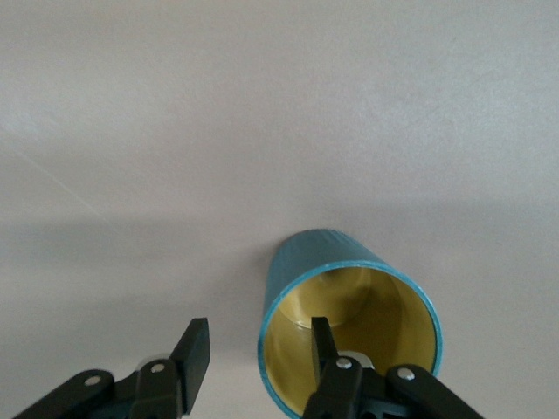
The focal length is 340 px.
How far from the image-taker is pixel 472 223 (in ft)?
0.790

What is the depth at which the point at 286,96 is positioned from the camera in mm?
230

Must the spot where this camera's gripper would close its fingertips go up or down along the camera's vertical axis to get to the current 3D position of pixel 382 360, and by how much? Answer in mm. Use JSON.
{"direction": "down", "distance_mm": 26}

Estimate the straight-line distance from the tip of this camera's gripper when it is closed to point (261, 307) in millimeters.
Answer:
84

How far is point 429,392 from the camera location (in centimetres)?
9.7

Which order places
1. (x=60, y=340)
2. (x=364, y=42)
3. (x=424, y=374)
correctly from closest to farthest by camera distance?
(x=424, y=374), (x=364, y=42), (x=60, y=340)

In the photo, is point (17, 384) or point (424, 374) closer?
point (424, 374)

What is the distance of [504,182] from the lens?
0.237 m

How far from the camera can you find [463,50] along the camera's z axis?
8.92 inches

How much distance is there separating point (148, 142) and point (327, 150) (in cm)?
12.4

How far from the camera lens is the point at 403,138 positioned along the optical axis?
23.4cm

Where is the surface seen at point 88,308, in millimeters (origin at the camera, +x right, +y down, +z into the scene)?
(-142, 72, 248)

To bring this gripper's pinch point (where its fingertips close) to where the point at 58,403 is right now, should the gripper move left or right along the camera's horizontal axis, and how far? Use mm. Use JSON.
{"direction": "left", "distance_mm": 53}

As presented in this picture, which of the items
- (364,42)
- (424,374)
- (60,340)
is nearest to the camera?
(424,374)

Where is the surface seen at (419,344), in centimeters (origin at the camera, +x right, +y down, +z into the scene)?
(7.0, 6.8, 17.0)

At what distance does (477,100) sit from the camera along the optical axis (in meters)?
0.231

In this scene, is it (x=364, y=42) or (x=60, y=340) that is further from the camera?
(x=60, y=340)

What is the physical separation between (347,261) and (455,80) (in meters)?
0.158

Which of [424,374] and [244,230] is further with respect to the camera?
[244,230]

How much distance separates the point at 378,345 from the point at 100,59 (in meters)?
0.259

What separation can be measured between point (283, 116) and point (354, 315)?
0.150m

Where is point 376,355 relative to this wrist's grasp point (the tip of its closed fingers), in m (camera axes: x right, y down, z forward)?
(0.067, 0.026, 0.034)

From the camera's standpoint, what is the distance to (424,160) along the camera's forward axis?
0.235 metres

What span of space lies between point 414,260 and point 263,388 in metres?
0.149

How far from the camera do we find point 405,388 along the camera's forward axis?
0.099 metres

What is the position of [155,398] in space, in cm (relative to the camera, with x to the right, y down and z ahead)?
(-3.5, 5.2, 9.2)

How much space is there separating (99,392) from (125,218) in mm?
157
